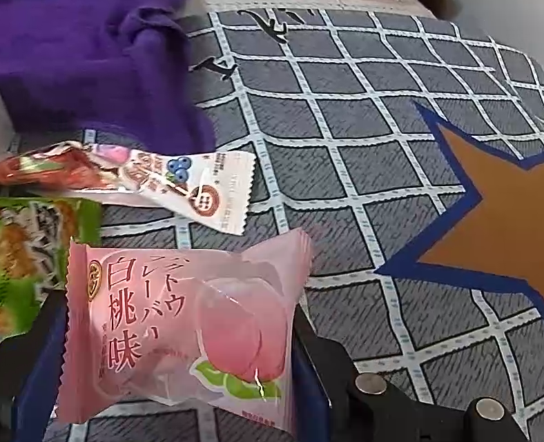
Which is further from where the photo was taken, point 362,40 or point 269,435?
point 362,40

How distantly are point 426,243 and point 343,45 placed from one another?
16.7 centimetres

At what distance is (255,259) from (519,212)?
0.170 metres

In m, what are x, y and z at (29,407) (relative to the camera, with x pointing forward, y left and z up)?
(0.068, 0.045, -0.038)

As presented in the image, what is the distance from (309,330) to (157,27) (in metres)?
0.184

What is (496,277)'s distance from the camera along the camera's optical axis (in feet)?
0.579

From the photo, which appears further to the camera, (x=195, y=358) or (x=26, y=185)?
(x=26, y=185)

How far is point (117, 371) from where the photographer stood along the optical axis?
0.097 meters

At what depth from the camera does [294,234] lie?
113mm

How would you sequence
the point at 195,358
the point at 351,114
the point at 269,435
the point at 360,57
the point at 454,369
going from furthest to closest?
the point at 360,57, the point at 351,114, the point at 454,369, the point at 269,435, the point at 195,358

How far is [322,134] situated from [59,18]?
0.745 ft

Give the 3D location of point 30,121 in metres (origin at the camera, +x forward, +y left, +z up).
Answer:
(0.193, 0.126, 0.053)

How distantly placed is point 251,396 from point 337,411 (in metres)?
0.026

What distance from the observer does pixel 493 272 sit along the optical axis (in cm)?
17.8

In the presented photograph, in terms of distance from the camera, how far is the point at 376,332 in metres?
0.155

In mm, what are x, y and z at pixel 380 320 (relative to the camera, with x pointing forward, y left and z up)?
(159, -43, -38)

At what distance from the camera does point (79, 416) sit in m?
0.092

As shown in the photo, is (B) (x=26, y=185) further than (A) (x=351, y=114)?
No

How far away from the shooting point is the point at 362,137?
22.4 cm

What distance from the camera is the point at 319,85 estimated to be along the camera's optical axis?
0.818 feet

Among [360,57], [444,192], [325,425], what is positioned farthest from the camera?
[360,57]

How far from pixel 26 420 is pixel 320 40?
286 mm

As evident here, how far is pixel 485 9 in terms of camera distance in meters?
0.429
